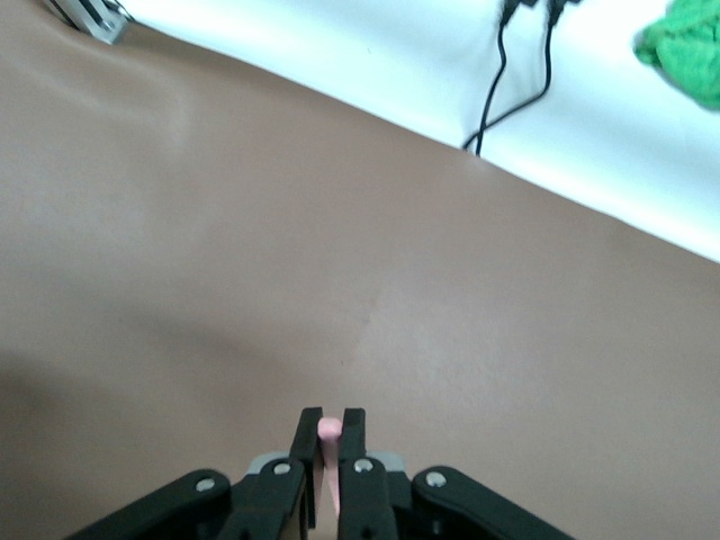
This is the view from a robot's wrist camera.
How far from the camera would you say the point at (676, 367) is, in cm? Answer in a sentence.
The camera sees the point at (676, 367) at a depth of 49.2 centimetres.

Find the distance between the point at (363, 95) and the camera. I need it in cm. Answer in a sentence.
The point at (363, 95) lies at roughly 52.3 centimetres from the camera.

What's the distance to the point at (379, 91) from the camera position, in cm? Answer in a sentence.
The camera is separated from the point at (379, 91) by 52.5 centimetres.

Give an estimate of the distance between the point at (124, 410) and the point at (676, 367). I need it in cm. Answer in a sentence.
The vector from the point at (124, 410) to the point at (676, 367) has a length of 61.2 centimetres.

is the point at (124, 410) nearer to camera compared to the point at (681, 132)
yes

